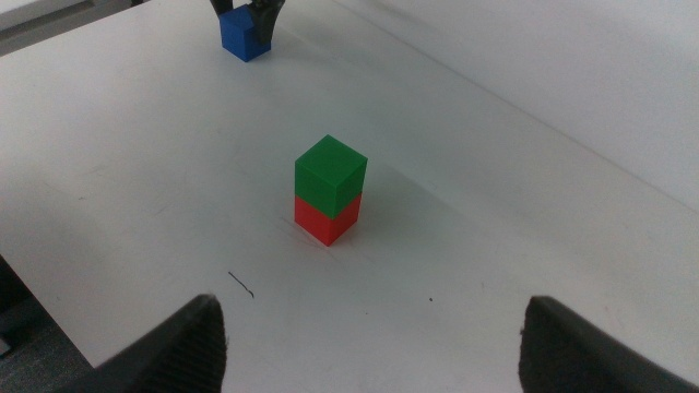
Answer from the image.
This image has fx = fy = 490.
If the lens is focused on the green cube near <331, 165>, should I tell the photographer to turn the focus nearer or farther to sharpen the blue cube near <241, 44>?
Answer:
farther
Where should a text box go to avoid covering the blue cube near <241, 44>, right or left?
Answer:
right
